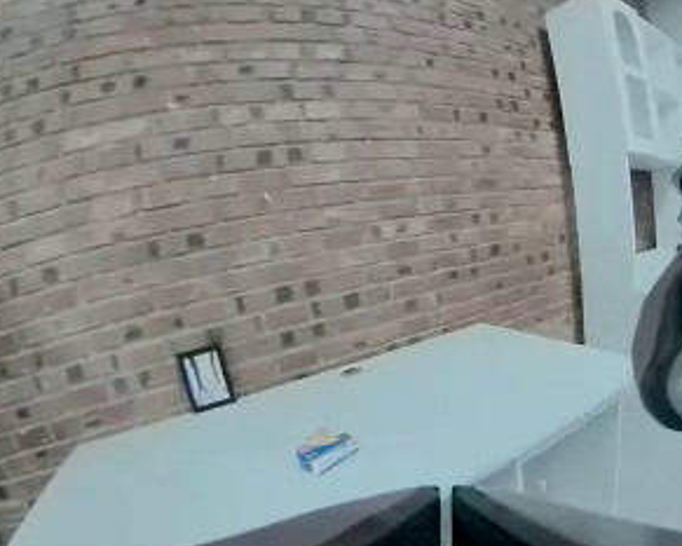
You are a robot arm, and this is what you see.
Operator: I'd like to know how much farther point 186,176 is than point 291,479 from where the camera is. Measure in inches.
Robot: Roughly 15.1 inches.
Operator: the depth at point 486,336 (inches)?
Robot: The depth is 38.5 inches.
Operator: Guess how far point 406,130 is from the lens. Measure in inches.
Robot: Point 406,130 sits about 41.6 inches away.
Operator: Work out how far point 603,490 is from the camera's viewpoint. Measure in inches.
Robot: 23.6 inches, roughly.
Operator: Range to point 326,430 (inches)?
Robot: Its depth is about 23.6 inches.
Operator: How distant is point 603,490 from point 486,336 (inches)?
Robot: 21.4 inches or so.
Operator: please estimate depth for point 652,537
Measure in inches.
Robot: Depth: 1.6 inches.
